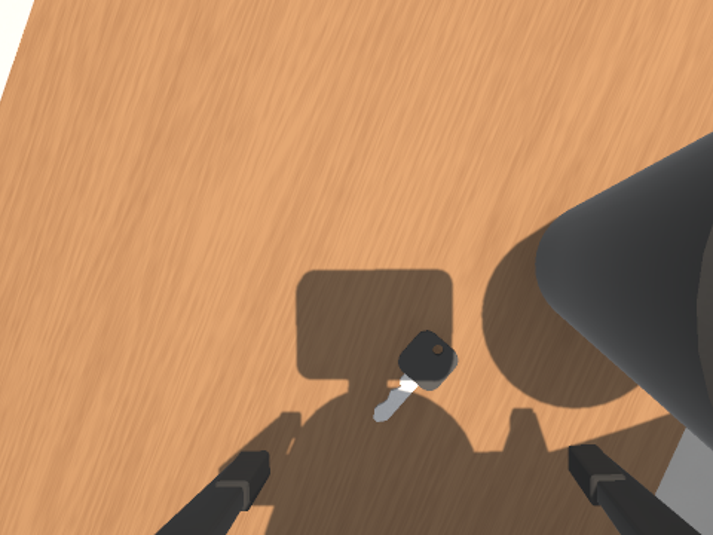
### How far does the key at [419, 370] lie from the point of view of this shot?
16.5 cm

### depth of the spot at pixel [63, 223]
18.5 cm

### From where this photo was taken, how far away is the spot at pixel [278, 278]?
17.4 cm

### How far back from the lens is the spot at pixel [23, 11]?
18.4 cm

